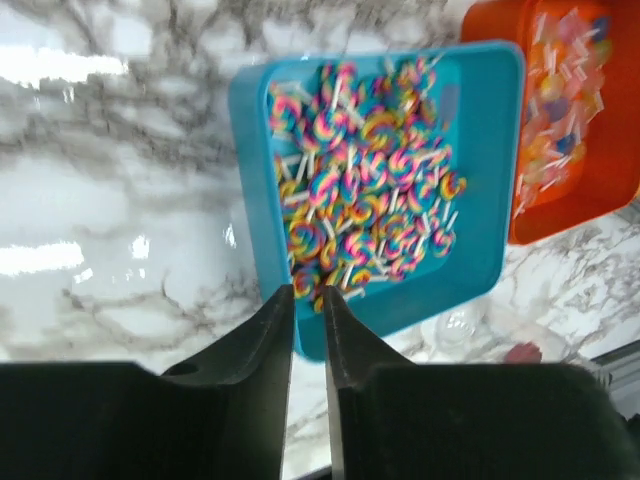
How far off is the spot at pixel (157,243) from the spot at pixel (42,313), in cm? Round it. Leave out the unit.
7

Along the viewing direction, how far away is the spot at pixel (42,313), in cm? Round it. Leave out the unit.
22

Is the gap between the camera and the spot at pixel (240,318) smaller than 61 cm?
yes

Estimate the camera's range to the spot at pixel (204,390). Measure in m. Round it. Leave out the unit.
0.04

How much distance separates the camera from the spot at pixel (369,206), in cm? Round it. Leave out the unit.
28

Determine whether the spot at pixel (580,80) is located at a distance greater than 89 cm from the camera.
no

